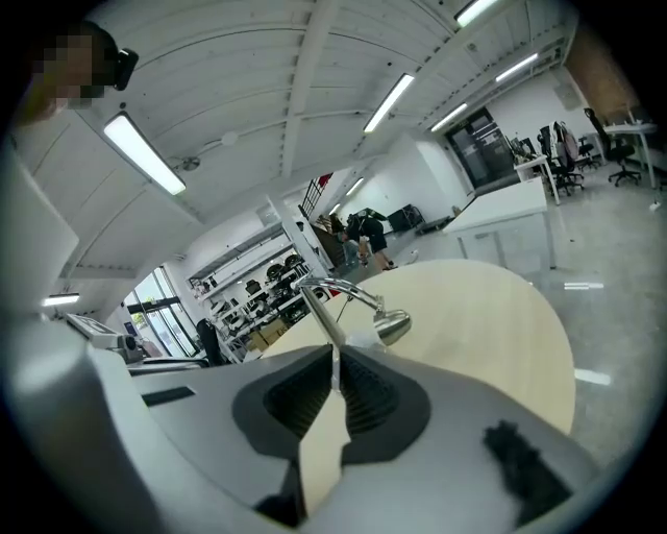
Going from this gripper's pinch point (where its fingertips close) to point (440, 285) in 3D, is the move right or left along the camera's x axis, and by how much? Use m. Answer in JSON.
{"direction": "right", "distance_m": 0.338}

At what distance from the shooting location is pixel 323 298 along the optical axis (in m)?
2.73

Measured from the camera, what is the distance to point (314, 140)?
2434mm

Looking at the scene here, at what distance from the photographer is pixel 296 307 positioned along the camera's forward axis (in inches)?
109.52

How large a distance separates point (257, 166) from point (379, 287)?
2.93m

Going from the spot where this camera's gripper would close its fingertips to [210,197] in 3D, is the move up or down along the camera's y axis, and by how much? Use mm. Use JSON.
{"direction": "up", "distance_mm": 1309}

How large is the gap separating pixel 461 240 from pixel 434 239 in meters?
2.94

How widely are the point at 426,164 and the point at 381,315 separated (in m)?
4.84

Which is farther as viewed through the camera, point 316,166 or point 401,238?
point 401,238

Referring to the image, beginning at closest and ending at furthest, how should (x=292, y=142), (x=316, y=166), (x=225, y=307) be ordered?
(x=292, y=142), (x=225, y=307), (x=316, y=166)

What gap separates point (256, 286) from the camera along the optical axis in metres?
5.00

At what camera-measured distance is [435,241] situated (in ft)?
10.28

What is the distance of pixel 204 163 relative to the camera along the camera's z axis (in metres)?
1.50

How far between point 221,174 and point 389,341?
9.827 feet

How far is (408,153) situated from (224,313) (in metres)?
5.64

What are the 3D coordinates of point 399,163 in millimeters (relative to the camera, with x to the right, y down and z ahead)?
(1869, -3123, 3972)

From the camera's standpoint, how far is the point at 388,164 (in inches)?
168.74

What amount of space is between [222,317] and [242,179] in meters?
2.39

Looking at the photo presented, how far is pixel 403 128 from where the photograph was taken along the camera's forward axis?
10.503 ft

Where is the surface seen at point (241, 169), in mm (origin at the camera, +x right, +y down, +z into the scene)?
(-1581, -1639, 2114)

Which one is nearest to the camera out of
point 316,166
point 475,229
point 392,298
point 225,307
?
point 392,298

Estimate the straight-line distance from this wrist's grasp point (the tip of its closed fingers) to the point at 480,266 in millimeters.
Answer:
536

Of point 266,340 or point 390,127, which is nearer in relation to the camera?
point 266,340

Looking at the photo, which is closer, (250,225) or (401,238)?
(401,238)

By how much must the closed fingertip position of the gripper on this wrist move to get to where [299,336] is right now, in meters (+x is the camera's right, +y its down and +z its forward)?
(-0.165, 0.263, 0.578)

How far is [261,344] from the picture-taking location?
2.26m

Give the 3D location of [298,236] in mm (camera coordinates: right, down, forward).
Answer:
(-753, -634, 3016)
